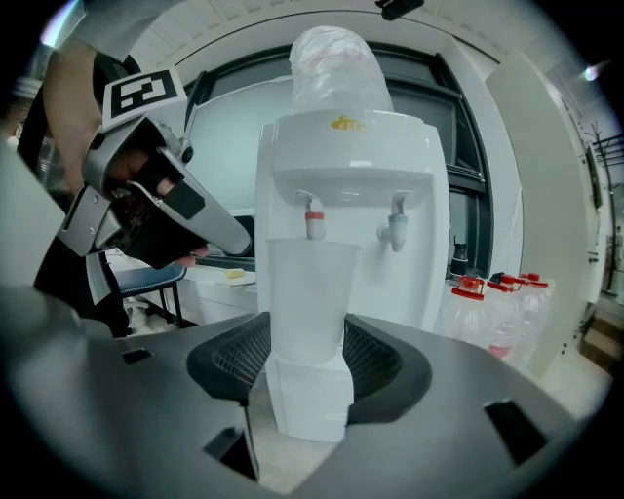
- range the point at (280,321) to the cup near (306,292): 29 millimetres
- range the point at (318,245) to the red tap near (313,222): 107 millimetres
- range the point at (239,249) to the point at (188,291): 906 millimetres
- range the point at (349,230) to the point at (298,370): 275 millimetres
- depth reading for the point at (318,245): 72 millimetres
- estimated depth of the cup near (306,292): 76 millimetres
- the red tap near (313,222) camera range: 176 millimetres
- the point at (298,370) depth estimate: 231 millimetres
